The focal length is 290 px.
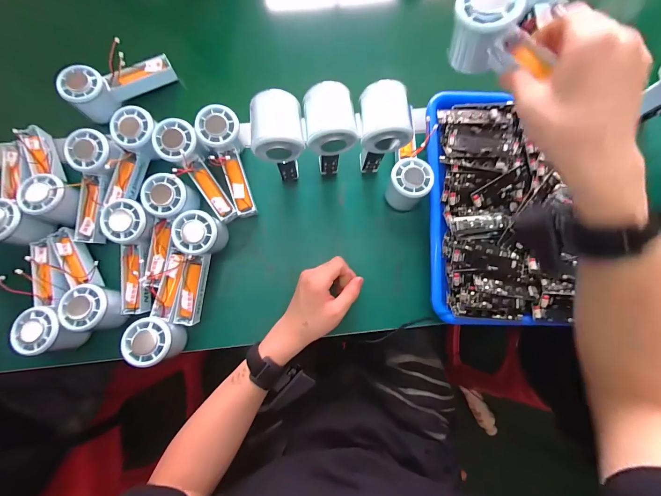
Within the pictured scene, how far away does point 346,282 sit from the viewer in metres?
0.379

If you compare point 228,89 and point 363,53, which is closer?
point 228,89

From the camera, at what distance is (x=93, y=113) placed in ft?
1.372

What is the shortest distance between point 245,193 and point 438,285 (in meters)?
0.299

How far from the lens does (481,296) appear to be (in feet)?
1.265

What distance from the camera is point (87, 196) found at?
40.2 centimetres

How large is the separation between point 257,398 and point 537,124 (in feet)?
1.412

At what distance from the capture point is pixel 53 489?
567 mm

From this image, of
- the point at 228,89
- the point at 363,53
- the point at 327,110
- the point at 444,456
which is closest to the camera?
the point at 327,110

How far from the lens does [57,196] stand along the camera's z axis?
0.384m

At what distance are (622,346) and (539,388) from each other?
555 mm

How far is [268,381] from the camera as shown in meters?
0.369

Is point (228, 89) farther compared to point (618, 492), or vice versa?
point (228, 89)

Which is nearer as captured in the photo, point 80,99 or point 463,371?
point 80,99

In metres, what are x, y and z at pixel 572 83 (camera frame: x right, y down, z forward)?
(0.182, -0.124, 0.220)

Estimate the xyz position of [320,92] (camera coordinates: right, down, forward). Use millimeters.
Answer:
(-11, -172, 323)

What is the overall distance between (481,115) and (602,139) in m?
0.233

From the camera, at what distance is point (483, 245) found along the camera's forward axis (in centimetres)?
40.7

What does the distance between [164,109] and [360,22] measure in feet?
3.290

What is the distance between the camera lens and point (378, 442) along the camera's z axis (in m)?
0.411

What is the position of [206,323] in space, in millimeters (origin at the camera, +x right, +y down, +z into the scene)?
(-180, 109, 425)

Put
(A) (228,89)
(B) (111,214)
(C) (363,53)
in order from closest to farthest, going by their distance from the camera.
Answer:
(B) (111,214) → (A) (228,89) → (C) (363,53)

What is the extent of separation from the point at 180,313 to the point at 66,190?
223mm
